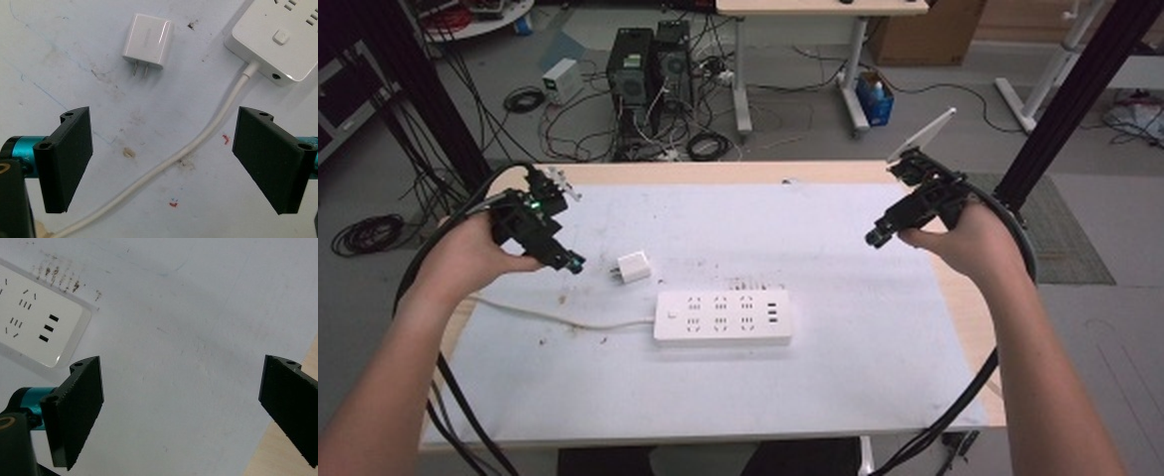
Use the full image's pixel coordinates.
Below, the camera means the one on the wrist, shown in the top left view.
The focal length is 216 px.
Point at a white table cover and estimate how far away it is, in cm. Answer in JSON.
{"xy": [22, 59], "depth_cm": 27.1}
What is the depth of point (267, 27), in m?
0.21
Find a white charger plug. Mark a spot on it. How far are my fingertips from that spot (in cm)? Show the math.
Where the fingertips would meet: pixel (163, 131), depth ~ 11.2 cm
White charger plug: pixel (148, 41), depth ~ 22.6 cm
Ahead = object depth - fingertip depth = 22.6 - 11.2 = 11.4 cm
Right of the fingertips ~ -0.5 cm
Down from the fingertips ~ -8.8 cm
Total distance = sqrt(ahead**2 + right**2 + down**2) = sqrt(11.4**2 + (-0.5)**2 + (-8.8)**2) = 14.4 cm
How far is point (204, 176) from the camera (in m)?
0.24
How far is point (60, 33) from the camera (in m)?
0.27
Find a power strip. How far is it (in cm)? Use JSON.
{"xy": [301, 34], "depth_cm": 20.8}
